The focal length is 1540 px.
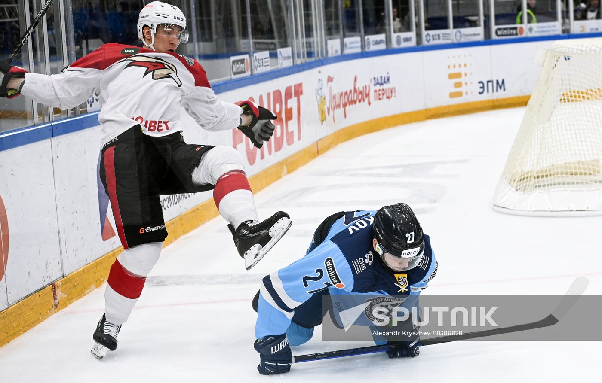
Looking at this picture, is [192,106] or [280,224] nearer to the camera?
[280,224]

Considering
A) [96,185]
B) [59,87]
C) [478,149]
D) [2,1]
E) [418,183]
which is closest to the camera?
[59,87]

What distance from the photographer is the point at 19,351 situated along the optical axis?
23.3 ft

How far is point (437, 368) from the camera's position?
617 cm

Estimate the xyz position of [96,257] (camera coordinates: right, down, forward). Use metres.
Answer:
(-1.21, 0.39, 9.16)

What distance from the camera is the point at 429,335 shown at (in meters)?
6.67

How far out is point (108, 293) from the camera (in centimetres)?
680

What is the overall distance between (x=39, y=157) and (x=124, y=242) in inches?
67.5

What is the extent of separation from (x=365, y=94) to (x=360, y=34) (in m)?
0.97

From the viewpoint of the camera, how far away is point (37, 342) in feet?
24.0

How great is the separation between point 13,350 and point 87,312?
1.11m

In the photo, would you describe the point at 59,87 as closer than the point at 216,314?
Yes

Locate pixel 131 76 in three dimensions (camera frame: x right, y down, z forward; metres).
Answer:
(-0.71, -0.48, 6.49)

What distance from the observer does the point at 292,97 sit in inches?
648

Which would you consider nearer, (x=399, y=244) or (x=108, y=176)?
(x=399, y=244)

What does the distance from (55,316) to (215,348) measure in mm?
1487

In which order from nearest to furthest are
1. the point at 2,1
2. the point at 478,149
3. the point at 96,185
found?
1. the point at 2,1
2. the point at 96,185
3. the point at 478,149

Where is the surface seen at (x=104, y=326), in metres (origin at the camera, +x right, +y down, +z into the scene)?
(-0.86, 0.59, 6.74)

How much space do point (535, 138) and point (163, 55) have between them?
245 inches

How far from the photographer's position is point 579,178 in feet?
40.0

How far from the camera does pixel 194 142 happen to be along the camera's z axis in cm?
1204

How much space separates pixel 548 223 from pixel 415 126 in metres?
12.1

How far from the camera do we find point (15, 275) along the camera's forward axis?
7.51 meters
